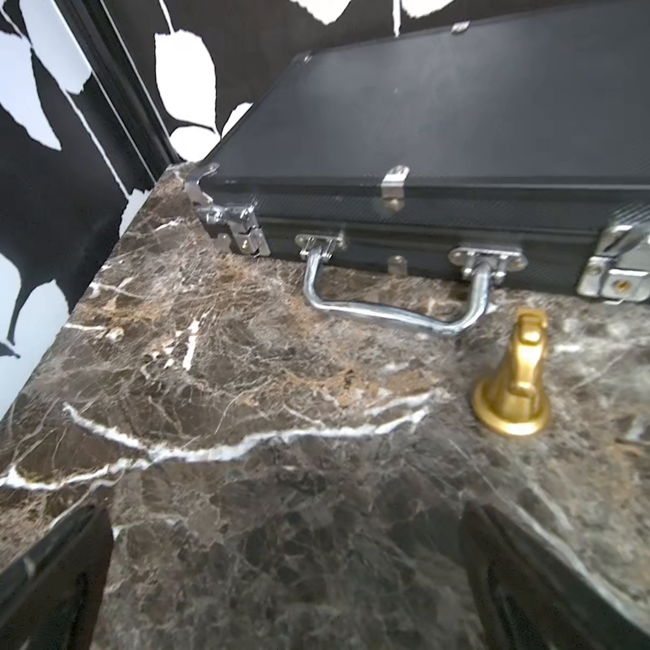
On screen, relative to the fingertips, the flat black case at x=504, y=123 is higher.
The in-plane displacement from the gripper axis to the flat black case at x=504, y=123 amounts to 12 cm to the right and 9 cm up.
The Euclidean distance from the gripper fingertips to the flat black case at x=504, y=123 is 21 cm.
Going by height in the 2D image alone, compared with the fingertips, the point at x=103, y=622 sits lower.
